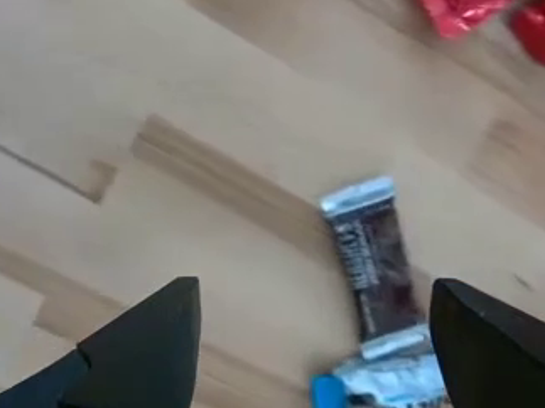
Q: Now find how far the point at (54, 390) is from the dark brown bar located at (372, 267).
(a) 39 centimetres
(b) 18 centimetres
A: (b)
Q: distance camera the point at (503, 270)
(a) 52 centimetres
(b) 25 centimetres
(c) 110 centimetres
(d) 230 centimetres
A: (b)
Q: Next: the point at (420, 368) or the point at (54, 390), which is closer to the camera?
(a) the point at (420, 368)
(b) the point at (54, 390)
A: (b)
Q: Can you tell how far the dark brown bar located at (372, 267) is from the camera?
(a) 110 centimetres
(b) 39 centimetres
(c) 23 centimetres
(d) 65 centimetres
A: (c)
Q: Would the point at (140, 150) be more than 40 centimetres from the camera in this shot?
(a) Yes
(b) No
A: (b)
Q: What's the straight distance from the point at (503, 270) over to the point at (140, 150)?
(a) 8 centimetres
(b) 4 centimetres
(c) 17 centimetres
A: (c)
Q: Where along the depth axis is the point at (392, 157), counting from the camera?
(a) 12 centimetres
(b) 87 centimetres
(c) 45 centimetres
(d) 24 centimetres
A: (d)
Q: What's the z-distance of the point at (44, 243) from the camera?
(a) 15 centimetres
(b) 22 centimetres
A: (b)
